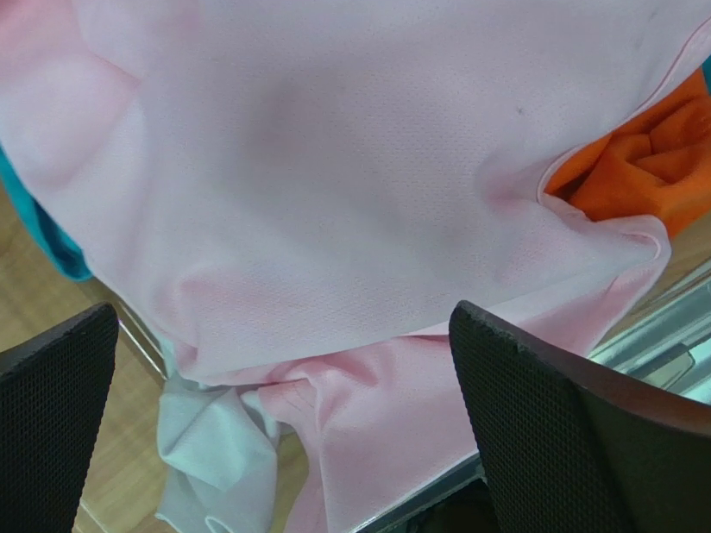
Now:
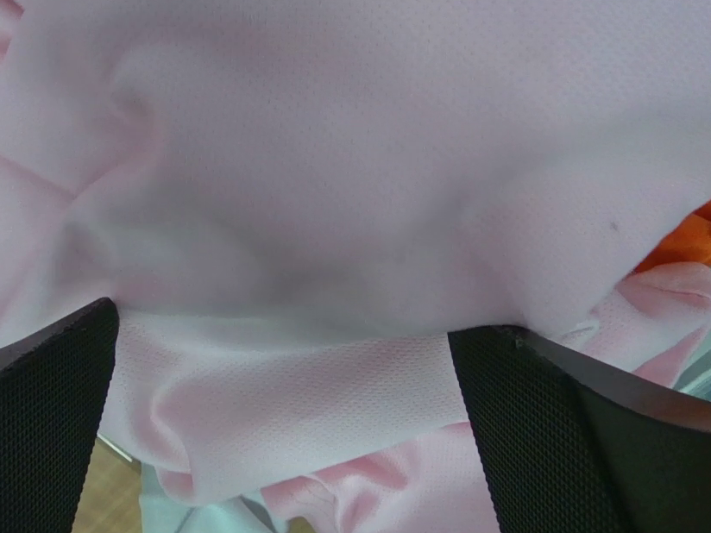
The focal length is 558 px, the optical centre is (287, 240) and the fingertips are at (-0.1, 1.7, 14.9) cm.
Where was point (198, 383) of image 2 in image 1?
[214, 275]
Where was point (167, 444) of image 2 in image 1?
[180, 310]
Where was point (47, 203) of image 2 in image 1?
[122, 89]
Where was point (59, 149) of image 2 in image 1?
[136, 49]
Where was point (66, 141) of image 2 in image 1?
[141, 43]
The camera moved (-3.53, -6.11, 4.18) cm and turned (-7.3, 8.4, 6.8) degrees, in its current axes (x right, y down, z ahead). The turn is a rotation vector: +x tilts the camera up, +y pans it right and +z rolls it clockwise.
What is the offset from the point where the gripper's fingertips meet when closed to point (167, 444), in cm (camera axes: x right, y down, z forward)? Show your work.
Same point in image 1: (180, 310)
Lens distortion: small
Corrected for the turn = (180, 310) rotated by (7.3, -8.4, -6.8) degrees = (99, 257)
Disparity in y = 257 - 444 = -187 px
Pixels from centre = 257 - 240 = 17 px
Depth = (focal length · move down - pixels from centre · move ahead) / disparity = (558 · (-6.11) - 17 · 4.18) / (-187) = (-3409.38 - 71.06) / (-187) = -3480.44 / (-187) = 18.6 cm
Right of the camera = (x - centre x) · depth / focal length = (167 - 287) · 18.6 / 558 = -4.0 cm
Down from the camera = (y - centre y) · depth / focal length = (444 - 240) · 18.6 / 558 = 6.8 cm
Offset = (right, down, depth) - fingertips = (-4.0, 6.8, 18.6) - (-0.1, 1.7, 14.9) = (-3.9, 5.1, 3.7) cm
Would the fingertips close on that exact spot? no
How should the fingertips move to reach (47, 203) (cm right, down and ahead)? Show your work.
Same point in image 1: (122, 89)
Lens distortion: small
Corrected for the turn = (122, 89) rotated by (7.3, -8.4, -6.8) degrees = (-5, 26)
Disparity in y = 26 - 203 = -177 px
Pixels from centre = 26 - 240 = -214 px
Depth = (focal length · move down - pixels from centre · move ahead) / disparity = (558 · (-6.11) - (-214) · 4.18) / (-177) = (-3409.38 - (-894.52)) / (-177) = -2514.86 / (-177) = 14.2 cm
Right of the camera = (x - centre x) · depth / focal length = (47 - 287) · 14.2 / 558 = -6.1 cm
Down from the camera = (y - centre y) · depth / focal length = (203 - 240) · 14.2 / 558 = -0.9 cm
Offset = (right, down, depth) - fingertips = (-6.1, -0.9, 14.2) - (-0.1, 1.7, 14.9) = (-6.0, -2.6, -0.7) cm
Would the fingertips close on that exact spot? no
